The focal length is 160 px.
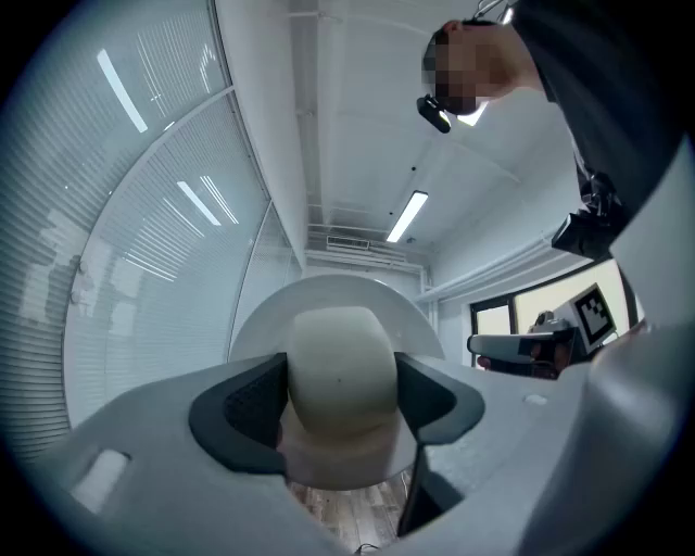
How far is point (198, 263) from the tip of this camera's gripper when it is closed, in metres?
1.081

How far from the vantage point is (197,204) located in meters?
0.678

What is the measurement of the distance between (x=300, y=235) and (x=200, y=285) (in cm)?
235.4

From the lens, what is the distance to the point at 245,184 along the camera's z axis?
1.097 meters

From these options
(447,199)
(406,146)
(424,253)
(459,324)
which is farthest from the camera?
(424,253)

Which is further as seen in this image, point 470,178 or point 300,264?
point 300,264

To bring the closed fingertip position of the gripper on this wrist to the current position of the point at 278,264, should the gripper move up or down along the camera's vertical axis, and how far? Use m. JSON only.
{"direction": "up", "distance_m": 0.201}

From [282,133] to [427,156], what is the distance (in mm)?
1930

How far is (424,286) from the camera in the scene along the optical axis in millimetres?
3564

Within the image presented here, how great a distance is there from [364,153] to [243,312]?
8.287ft

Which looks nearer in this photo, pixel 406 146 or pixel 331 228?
pixel 406 146

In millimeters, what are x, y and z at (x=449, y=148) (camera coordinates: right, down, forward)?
(1389, -1675, 1603)

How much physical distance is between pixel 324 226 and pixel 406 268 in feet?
7.128

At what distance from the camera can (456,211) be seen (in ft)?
8.546

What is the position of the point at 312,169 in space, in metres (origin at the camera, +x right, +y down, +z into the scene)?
(-0.530, -1.795, 2.476)

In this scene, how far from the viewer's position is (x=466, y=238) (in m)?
2.750

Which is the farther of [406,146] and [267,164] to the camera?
[406,146]

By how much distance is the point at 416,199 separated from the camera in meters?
1.931

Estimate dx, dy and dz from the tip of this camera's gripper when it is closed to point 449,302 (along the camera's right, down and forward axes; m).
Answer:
(2.297, 0.542, 3.073)

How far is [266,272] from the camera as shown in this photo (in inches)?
70.42

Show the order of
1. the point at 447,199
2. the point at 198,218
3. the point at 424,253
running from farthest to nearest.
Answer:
the point at 424,253, the point at 447,199, the point at 198,218

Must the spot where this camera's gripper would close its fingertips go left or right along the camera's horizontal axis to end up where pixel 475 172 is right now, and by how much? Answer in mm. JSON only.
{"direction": "right", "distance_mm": 1945}

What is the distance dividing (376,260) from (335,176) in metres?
1.951

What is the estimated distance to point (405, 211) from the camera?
2.182 metres

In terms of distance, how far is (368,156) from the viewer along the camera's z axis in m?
2.079

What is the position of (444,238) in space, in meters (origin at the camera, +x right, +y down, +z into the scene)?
(2.369, -0.865, 3.422)

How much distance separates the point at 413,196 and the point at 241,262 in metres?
2.081
